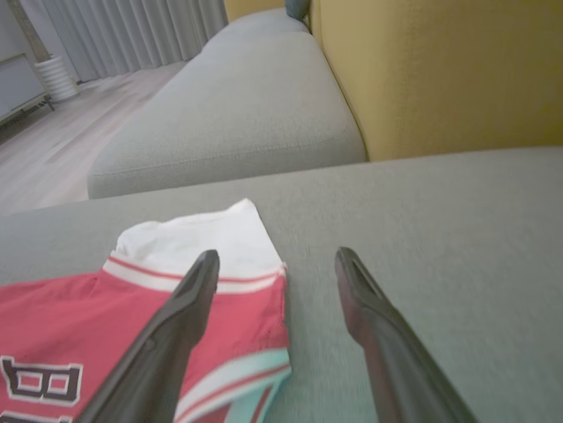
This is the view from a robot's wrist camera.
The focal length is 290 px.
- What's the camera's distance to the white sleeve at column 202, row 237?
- ~256 millimeters
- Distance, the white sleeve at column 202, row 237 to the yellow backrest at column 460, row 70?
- ~382 millimeters
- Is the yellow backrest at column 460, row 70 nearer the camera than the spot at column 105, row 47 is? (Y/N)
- Y
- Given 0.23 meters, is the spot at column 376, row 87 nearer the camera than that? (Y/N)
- N
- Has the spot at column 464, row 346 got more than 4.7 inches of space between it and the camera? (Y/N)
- Y
